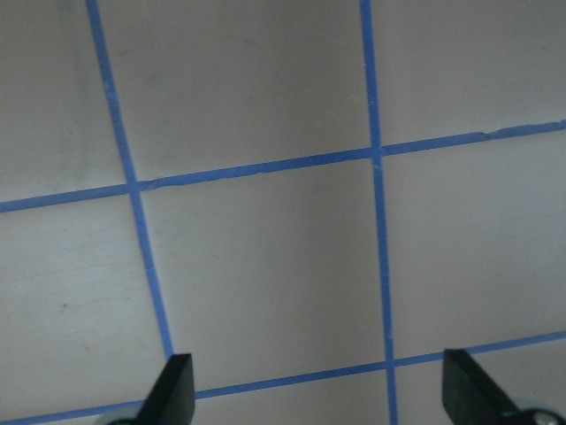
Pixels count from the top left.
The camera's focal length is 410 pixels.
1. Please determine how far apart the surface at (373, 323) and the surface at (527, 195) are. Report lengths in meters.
roughly 0.208 m
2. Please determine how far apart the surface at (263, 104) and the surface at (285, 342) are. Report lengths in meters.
roughly 0.251 m
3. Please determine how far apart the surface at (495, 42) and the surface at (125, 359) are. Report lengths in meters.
roughly 0.489 m
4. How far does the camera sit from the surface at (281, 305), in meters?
roughly 0.436 m
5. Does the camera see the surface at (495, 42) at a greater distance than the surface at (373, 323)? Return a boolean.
false
